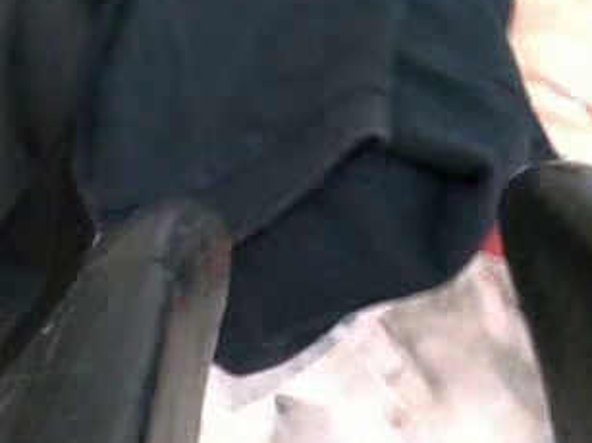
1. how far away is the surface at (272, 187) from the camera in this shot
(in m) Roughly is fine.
About 0.24 meters
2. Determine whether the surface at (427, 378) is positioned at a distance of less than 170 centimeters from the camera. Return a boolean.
True
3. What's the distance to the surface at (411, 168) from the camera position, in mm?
About 243 millimeters
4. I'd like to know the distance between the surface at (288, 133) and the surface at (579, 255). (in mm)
About 172 millimeters
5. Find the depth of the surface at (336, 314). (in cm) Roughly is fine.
About 26 centimeters
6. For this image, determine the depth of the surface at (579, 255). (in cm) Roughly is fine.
About 8 centimeters
